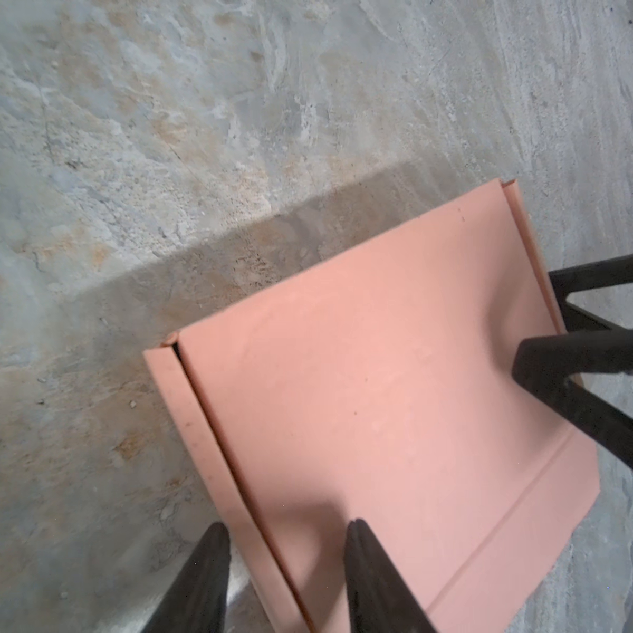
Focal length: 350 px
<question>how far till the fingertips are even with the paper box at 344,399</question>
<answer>Approximately 2.2 centimeters.</answer>
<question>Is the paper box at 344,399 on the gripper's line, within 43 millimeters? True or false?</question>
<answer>True.</answer>
